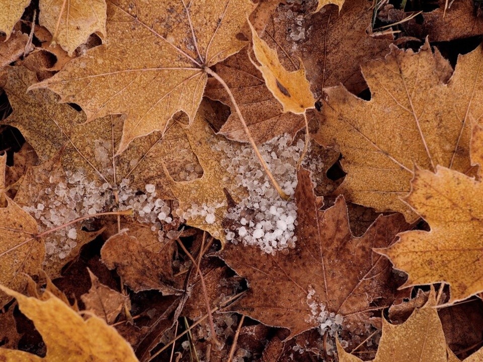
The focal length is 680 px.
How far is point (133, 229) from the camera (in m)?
0.364
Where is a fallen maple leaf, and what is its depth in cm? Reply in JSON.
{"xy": [316, 269], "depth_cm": 35.4}
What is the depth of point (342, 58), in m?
0.364
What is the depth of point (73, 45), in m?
0.349
